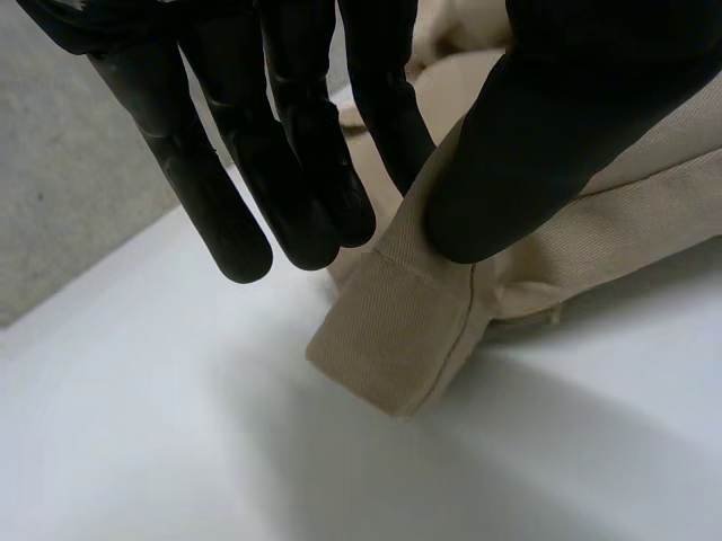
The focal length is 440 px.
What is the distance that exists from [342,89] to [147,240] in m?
0.406

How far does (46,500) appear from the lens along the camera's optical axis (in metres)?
0.203

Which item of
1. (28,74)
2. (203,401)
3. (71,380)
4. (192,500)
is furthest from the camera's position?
(28,74)

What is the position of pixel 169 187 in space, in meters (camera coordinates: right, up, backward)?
(-0.265, 0.120, -0.607)

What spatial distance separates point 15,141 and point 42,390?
0.363 meters

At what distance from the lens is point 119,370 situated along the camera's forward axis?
0.270m

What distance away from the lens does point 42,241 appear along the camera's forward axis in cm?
53.4

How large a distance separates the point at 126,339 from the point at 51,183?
1.141ft

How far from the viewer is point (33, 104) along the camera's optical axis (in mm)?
505

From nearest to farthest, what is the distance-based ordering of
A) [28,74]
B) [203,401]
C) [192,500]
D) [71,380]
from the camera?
[192,500] → [203,401] → [71,380] → [28,74]

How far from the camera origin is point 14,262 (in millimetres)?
521

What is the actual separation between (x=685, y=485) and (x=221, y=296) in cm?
24.7

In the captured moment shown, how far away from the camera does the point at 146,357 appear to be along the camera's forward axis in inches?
10.53

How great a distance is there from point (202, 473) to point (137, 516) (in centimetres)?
2.9

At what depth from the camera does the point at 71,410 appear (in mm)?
258

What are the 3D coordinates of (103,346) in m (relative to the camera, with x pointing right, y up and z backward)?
(-0.183, -0.051, -0.311)

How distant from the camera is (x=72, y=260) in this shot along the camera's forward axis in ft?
1.825

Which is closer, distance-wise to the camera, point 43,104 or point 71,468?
point 71,468

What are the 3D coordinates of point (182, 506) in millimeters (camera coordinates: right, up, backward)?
(-66, -85, -161)

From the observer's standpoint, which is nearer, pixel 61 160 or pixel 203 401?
pixel 203 401

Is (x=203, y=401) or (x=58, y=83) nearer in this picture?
(x=203, y=401)

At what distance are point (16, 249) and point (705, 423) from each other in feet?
2.125

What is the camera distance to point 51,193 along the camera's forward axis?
1.740 ft
